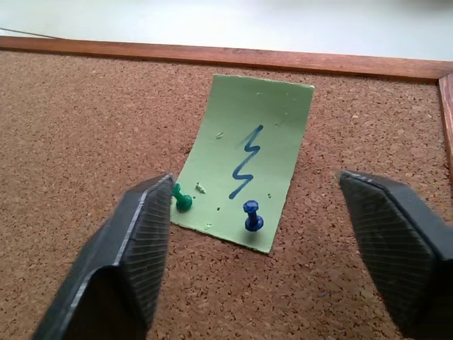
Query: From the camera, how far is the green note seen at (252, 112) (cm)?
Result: 13.5 cm
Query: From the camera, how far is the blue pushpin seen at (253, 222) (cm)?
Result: 10.5 cm
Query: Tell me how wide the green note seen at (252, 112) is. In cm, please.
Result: 5.0 cm
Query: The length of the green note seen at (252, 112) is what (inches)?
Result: 3.0 in
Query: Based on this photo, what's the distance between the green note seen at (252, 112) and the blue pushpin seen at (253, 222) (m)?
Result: 0.056 m
